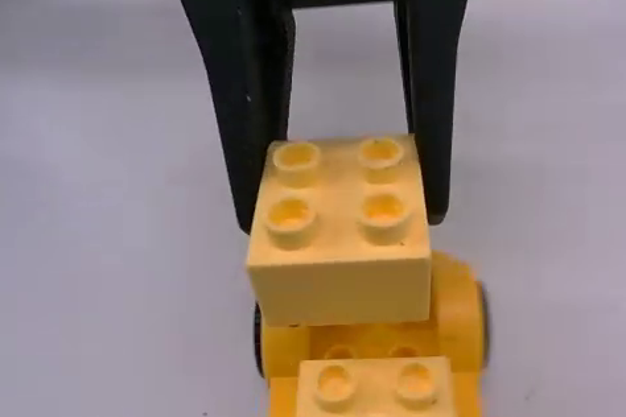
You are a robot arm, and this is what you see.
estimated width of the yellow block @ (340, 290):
3 centimeters
